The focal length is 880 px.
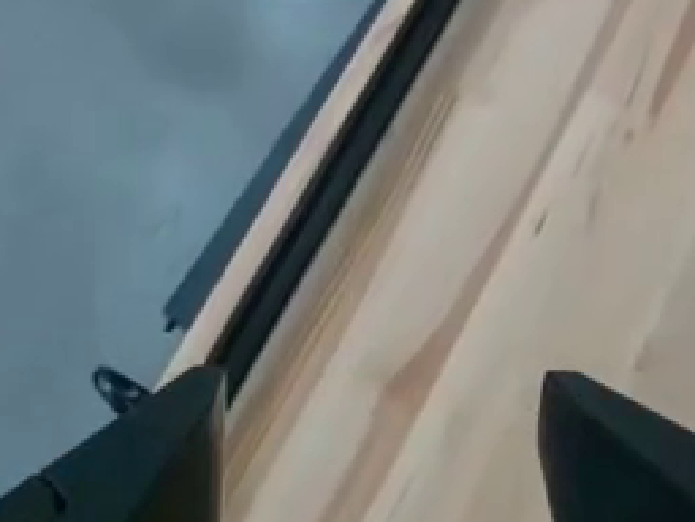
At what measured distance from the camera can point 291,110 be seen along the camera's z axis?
1.748m

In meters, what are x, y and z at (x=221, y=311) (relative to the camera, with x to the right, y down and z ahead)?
(-0.074, 0.029, 0.507)

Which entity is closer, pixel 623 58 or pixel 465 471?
pixel 465 471

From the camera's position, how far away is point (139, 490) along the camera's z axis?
72 mm

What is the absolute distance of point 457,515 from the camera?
0.453 meters

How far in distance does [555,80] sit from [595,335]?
0.159 meters

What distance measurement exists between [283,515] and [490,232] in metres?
0.193

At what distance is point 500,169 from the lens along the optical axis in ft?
1.692

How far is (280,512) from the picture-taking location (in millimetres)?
469

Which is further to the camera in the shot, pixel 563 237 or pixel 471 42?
pixel 471 42

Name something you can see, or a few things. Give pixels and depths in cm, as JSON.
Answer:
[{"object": "black frame rail", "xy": [367, 118], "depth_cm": 53.6}]

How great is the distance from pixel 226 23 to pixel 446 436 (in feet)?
5.074

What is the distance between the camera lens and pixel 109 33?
1.913 meters

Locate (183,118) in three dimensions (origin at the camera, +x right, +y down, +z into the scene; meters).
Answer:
(-0.338, -0.292, 1.792)

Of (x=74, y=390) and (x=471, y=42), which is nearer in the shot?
(x=471, y=42)

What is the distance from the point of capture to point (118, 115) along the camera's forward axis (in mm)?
1828

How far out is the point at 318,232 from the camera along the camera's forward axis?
0.520m

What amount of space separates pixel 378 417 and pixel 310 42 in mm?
1424
